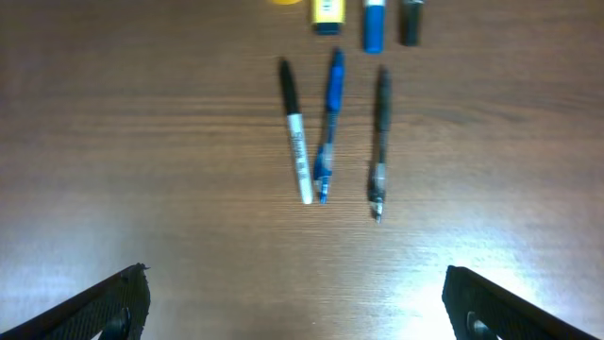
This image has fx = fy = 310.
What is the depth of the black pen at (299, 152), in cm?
29.9
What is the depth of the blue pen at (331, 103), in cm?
29.5
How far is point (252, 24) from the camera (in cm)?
29.4
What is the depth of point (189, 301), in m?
0.325
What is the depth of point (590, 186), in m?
0.288
